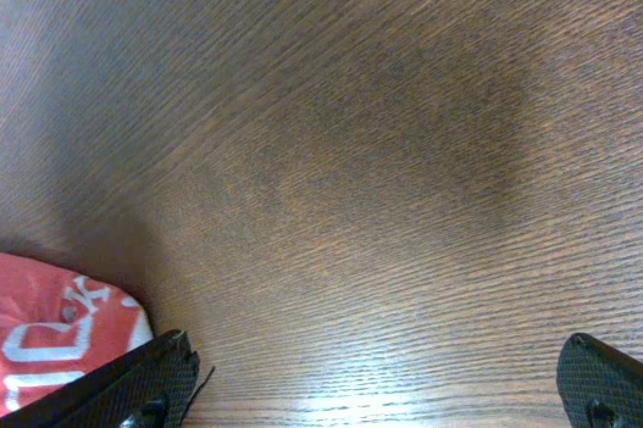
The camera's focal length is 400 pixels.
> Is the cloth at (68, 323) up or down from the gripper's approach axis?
down
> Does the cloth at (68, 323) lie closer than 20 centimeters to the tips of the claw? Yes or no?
no
